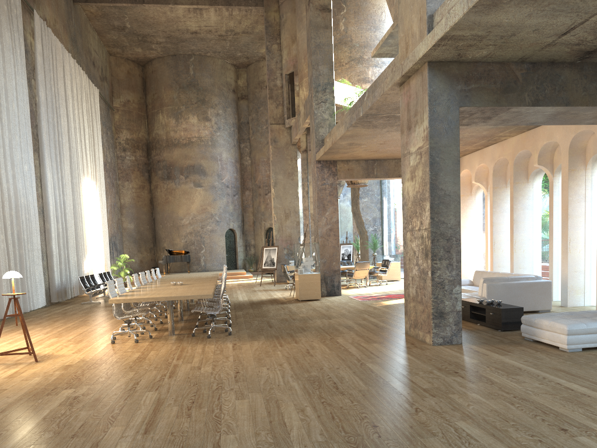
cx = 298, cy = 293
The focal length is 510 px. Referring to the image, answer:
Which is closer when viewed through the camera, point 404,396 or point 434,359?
point 404,396

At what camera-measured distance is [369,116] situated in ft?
31.7

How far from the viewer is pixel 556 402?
177 inches

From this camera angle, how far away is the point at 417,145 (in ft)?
24.1

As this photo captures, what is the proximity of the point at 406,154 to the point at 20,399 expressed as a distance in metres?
6.07

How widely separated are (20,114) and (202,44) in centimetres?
1407

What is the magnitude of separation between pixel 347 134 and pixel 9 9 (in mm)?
9498

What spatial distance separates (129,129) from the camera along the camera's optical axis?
88.4ft

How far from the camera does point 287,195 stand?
2130cm

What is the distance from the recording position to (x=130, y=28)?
23065 mm

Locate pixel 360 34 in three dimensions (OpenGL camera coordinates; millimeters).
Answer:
(2040, 8572, -16992)

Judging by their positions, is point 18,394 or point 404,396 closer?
point 404,396

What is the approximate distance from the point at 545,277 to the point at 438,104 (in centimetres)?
3035

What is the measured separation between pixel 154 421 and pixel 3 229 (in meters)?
9.86

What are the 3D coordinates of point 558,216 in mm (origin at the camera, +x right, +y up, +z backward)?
(5812, 1726, -11465)

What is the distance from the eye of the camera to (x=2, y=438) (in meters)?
4.18

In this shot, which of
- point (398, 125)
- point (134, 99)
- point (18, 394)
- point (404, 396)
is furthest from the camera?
point (134, 99)

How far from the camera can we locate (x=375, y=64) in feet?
56.2

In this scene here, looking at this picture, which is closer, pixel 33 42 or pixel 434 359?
pixel 434 359

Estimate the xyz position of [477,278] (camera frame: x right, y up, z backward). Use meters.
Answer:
(4.27, 0.35, -12.24)

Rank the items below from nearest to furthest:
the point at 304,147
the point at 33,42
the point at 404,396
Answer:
the point at 404,396, the point at 33,42, the point at 304,147

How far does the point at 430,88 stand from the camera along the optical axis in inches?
271

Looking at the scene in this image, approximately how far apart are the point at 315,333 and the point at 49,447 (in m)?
5.19
